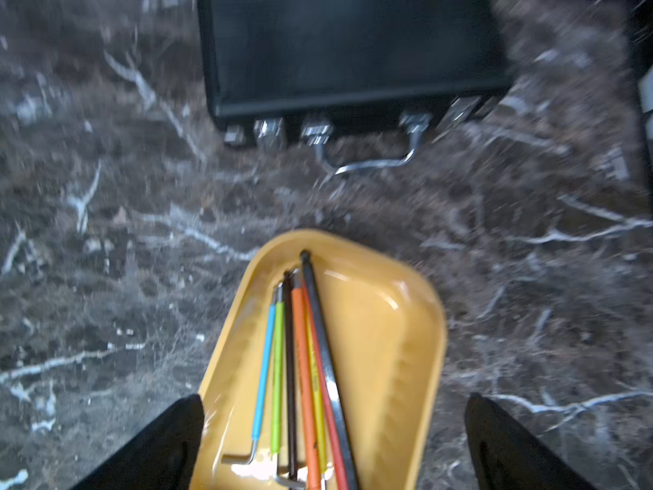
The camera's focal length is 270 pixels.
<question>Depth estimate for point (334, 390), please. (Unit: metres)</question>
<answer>The camera is 0.228 m from point (334, 390).</answer>
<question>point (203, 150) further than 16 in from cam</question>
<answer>No</answer>
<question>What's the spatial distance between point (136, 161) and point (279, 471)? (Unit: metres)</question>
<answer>About 0.311 m, straight-line.</answer>
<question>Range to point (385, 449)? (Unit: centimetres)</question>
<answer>Its depth is about 22.9 cm.</answer>
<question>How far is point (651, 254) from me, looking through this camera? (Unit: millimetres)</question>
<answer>The depth is 292 mm.</answer>
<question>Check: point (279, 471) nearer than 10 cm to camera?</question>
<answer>No</answer>
